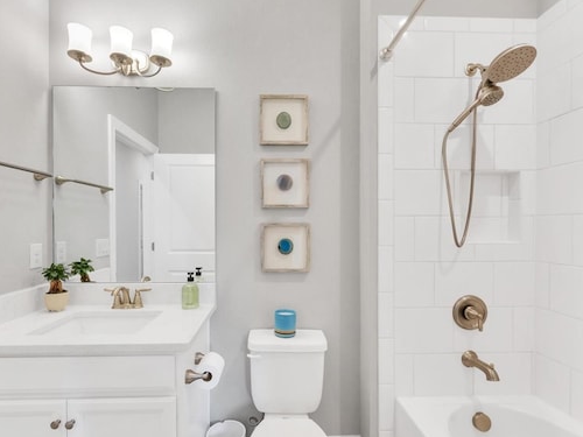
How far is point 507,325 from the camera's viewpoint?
65.5 inches

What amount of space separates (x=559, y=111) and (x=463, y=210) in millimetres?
543

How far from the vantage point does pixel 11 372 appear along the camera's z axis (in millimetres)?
1108

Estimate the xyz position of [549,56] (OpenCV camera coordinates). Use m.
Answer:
(1.11, -0.70, 1.61)

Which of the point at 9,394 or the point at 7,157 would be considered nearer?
the point at 9,394

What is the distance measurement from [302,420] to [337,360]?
0.34 meters

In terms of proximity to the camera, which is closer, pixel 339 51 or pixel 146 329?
pixel 146 329

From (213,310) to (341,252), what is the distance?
0.70 meters

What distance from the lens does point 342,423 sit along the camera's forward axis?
1809mm

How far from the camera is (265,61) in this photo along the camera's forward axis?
1798mm

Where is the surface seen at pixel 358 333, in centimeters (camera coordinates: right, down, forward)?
(34, 58, 182)

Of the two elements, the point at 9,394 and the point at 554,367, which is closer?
the point at 9,394

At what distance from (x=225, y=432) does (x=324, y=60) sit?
1.90m

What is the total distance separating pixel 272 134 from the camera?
1.78 meters

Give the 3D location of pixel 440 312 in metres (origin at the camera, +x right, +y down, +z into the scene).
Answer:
(0.67, 0.43, 1.64)

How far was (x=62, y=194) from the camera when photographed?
1713mm

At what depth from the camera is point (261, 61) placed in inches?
70.7

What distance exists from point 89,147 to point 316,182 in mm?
1145

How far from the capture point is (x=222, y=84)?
179 centimetres

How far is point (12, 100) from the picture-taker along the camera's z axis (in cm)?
146

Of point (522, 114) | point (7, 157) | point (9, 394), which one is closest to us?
point (9, 394)

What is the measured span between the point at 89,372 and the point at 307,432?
92 cm

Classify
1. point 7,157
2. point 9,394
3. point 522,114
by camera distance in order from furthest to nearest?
point 522,114
point 7,157
point 9,394
